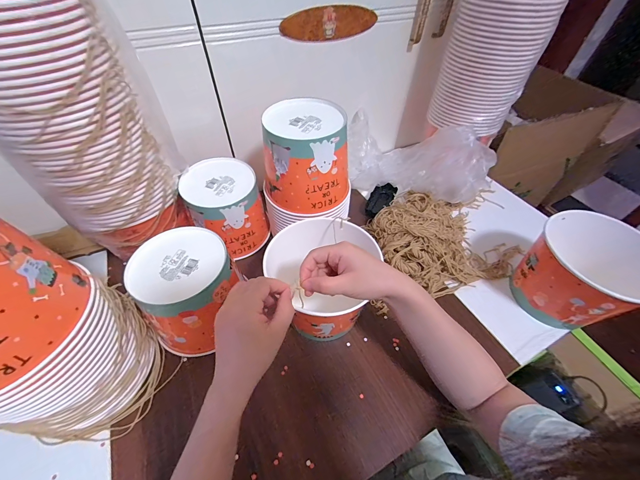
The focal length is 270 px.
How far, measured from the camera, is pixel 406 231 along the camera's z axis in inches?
20.13

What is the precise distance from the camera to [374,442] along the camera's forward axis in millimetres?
356

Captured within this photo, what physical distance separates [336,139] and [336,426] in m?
0.402

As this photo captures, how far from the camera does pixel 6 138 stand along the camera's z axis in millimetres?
292

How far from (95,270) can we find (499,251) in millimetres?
815

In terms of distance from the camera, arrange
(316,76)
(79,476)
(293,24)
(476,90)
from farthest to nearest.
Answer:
(316,76)
(476,90)
(293,24)
(79,476)

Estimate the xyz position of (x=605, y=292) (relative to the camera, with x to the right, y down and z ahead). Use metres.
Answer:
(0.385, 0.070, 0.365)

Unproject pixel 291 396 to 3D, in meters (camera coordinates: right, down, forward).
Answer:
(-0.041, 0.226, 0.392)

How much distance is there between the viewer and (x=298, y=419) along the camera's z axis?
374mm

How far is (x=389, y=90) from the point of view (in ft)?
2.234

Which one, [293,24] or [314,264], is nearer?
[314,264]

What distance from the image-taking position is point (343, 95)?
2.304ft

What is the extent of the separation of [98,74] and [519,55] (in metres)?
0.672

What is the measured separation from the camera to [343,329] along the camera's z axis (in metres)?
0.434

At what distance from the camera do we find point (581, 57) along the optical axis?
5.104 ft

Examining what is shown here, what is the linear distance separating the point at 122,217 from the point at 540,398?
86.2cm

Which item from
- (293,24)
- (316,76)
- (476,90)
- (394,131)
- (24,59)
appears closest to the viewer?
(24,59)

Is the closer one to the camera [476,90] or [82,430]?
[82,430]

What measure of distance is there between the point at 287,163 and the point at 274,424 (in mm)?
370

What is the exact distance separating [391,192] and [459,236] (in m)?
0.186

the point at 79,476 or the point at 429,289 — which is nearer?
the point at 79,476

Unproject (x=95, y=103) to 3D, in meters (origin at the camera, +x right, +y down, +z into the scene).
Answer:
(-0.253, -0.154, 0.305)

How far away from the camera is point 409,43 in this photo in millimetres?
593
